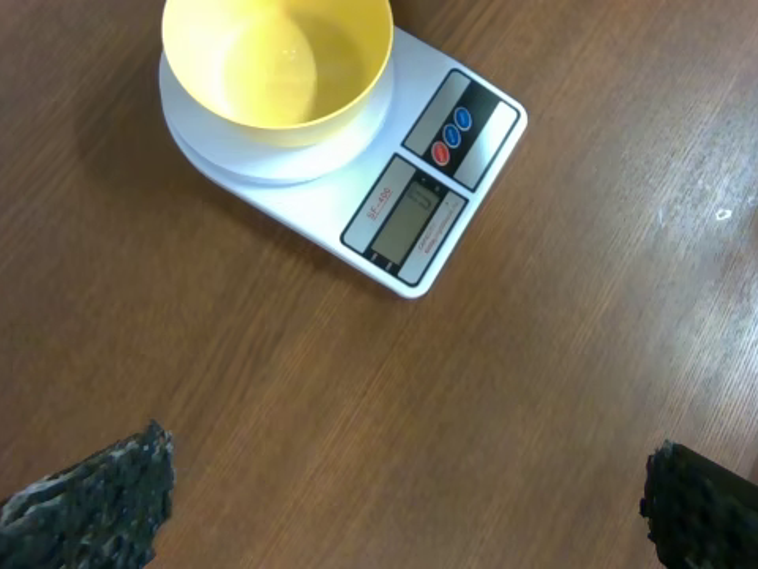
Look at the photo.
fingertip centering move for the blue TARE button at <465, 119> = Right by 3.1 centimeters and up by 2.2 centimeters
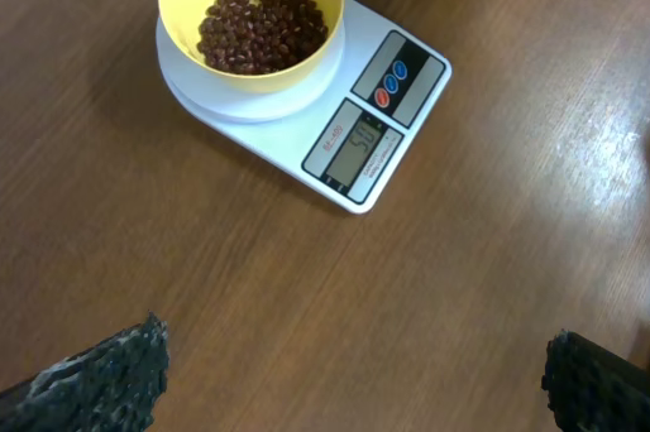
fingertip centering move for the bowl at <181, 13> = Left by 12.4 centimeters and up by 6.8 centimeters
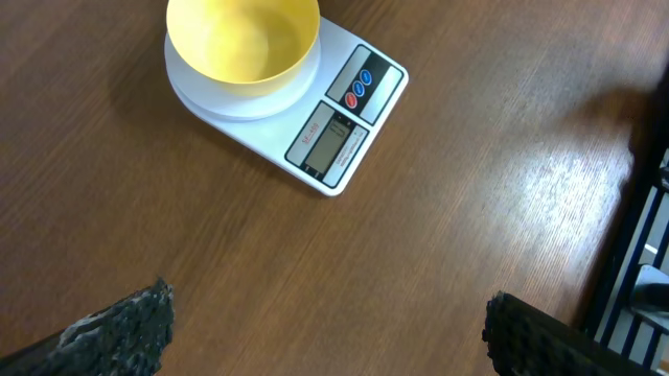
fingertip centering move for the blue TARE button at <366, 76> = Right by 3.1 centimeters and up by 2.4 centimeters
